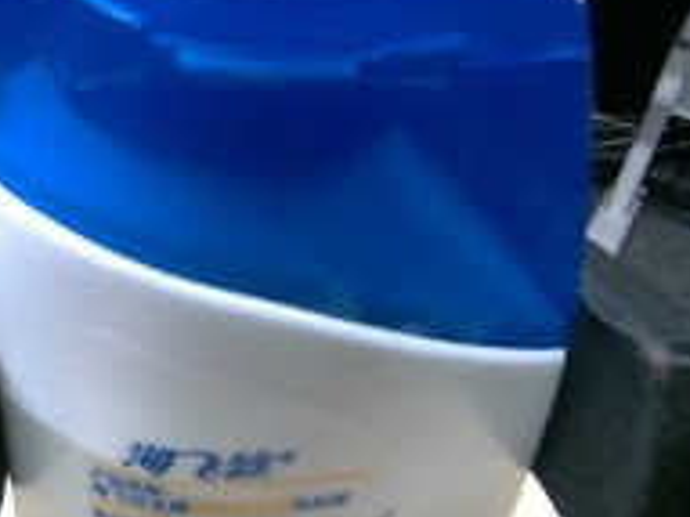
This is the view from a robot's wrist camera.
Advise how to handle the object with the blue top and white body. Grip it firmly around the white body rather than by the blue top, in case the top comes open.
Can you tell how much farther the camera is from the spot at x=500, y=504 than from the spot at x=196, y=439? 2.1 centimetres
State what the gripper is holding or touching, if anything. No gripper visible, so can't tell
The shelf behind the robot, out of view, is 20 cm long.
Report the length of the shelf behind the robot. The shelf behind the robot is 20 cm long.
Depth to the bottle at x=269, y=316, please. 6.0 centimetres
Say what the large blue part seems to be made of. It seems to be made of smooth, shiny plastic.
